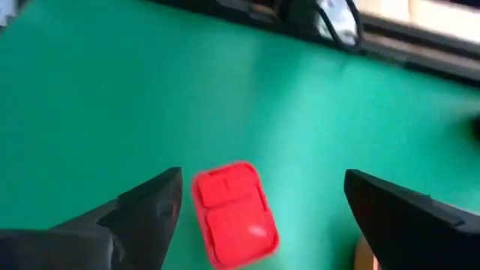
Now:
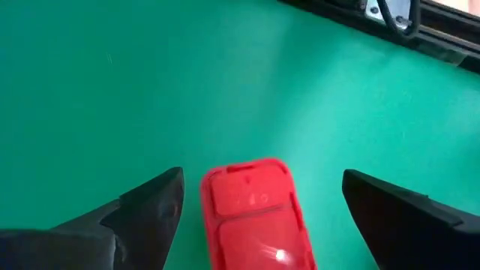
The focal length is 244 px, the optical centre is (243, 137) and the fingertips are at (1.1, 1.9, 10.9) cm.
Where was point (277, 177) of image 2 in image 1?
[247, 174]
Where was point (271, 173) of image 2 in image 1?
[242, 172]
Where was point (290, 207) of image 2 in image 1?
[259, 194]
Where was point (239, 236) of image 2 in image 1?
[223, 219]
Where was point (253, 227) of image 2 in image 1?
[232, 212]
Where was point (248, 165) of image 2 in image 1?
[225, 167]
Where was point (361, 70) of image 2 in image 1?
[323, 78]
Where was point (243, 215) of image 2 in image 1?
[224, 203]
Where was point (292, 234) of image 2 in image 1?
[260, 214]
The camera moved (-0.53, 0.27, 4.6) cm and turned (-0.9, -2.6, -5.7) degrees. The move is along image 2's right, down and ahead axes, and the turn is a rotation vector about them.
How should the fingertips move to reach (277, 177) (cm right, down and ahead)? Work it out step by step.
Match in image 1: (247, 174)
Lens distortion: small, but there's too little parallax to triangulate reliably
Estimated depth ≈ 12.0 cm
Right of the camera = (x − centre x) × depth / focal length = (277 − 243) × 12.0 / 244 = 1.7 cm
Down from the camera = (y − centre y) × depth / focal length = (177 − 137) × 12.0 / 244 = 2.0 cm
Offset = (right, down, depth) − fingertips = (1.7, 2.0, 12.0) − (1.1, 1.9, 10.9) = (0.6, 0.1, 1.1) cm
Would closing now pinch that exact spot? maybe
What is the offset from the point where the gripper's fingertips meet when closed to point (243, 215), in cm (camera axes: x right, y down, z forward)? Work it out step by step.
Match in image 1: (224, 203)
Lens distortion: small
Corrected for the turn = (224, 203) rotated by (0.9, 2.6, 5.7) degrees = (229, 197)
Shift in y = 197 − 215 = -18 px
Pixels from centre = 197 − 137 = 60 px
Depth = (focal length × move down − pixels from centre × move ahead) / shift = (244 × 0.27 − 60 × 4.6) / (-18) = (65.88 − 276) / (-18) = -210.12 / (-18) = 11.7 cm
Right of the camera = (x − centre x) × depth / focal length = (243 − 243) × 11.7 / 244 = 0.0 cm
Down from the camera = (y − centre y) × depth / focal length = (215 − 137) × 11.7 / 244 = 3.7 cm
Offset = (right, down, depth) − fingertips = (0.0, 3.7, 11.7) − (1.1, 1.9, 10.9) = (-1.1, 1.8, 0.8) cm
Would closing now pinch that exact spot? no
